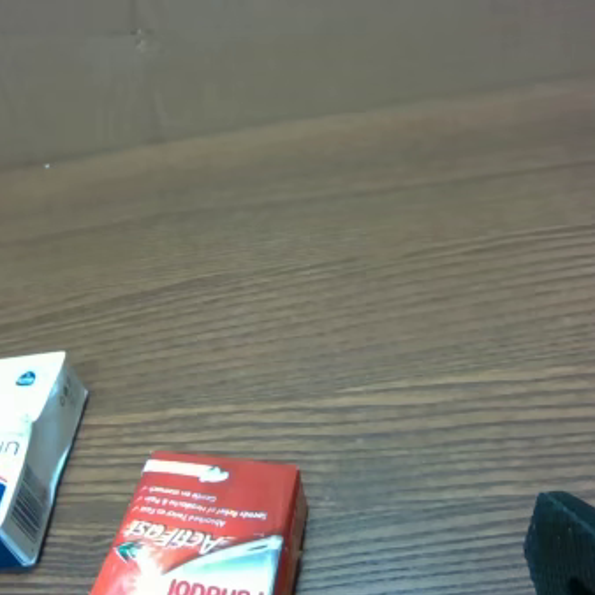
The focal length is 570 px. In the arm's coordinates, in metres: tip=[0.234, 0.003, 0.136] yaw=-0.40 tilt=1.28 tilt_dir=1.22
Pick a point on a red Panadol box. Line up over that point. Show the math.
Red Panadol box: at (201, 550)
Spot straight below the gripper: below the picture
Offset right in the picture ≈ -0.037 m
Offset up in the picture ≈ 0.053 m
Picture right, in the arm's axes = (cos(yaw), sin(yaw)) = (cos(-0.40), sin(-0.40)) = (0.921, -0.389)
Picture up, in the arm's axes = (-sin(yaw), cos(yaw)) = (0.389, 0.921)
Move = offset right × picture right + offset up × picture up = -0.037 × (0.921, -0.389) + 0.053 × (0.389, 0.921) = (-0.013, 0.063) m
New position = tip + move = (0.234, 0.003) + (-0.013, 0.063) = (0.221, 0.066) m
Distance to move = √((-0.013)² + 0.063²) = 0.064 m
Lined up before moving (within 0.02 m)? 0.064 ≥ 0.02, so no
